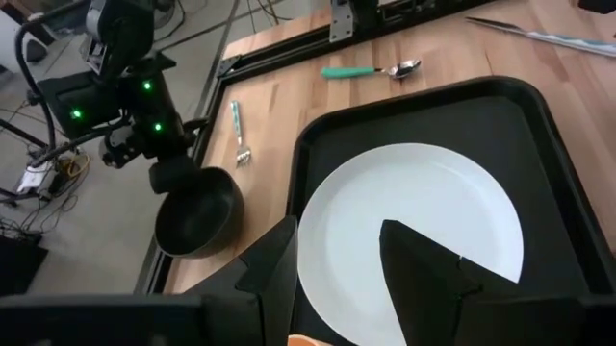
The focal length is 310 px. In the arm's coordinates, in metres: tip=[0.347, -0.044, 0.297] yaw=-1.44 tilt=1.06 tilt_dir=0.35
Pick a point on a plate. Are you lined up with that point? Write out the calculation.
Plate: pixel (423, 192)
Going straight down, the gripper lands: below the image
Gap right in the image: about 0.041 m
Gap up in the image: about 0.186 m
Image right, in the arm's axes = (cos(yaw), sin(yaw)) = (cos(-1.44), sin(-1.44)) = (0.130, -0.991)
Image up, in the arm's axes = (-sin(yaw), cos(yaw)) = (0.991, 0.130)
Move = gap right * image right + gap up * image up = 0.041 * (0.130, -0.991) + 0.186 * (0.991, 0.130) = (0.190, -0.016) m
Target = tip + move = (0.347, -0.044) + (0.190, -0.016) = (0.537, -0.060) m
Distance to move = sqrt(0.190^2 + (-0.016)^2) = 0.191 m
Lined up (within 0.02 m)? 0.191 >= 0.02, so no
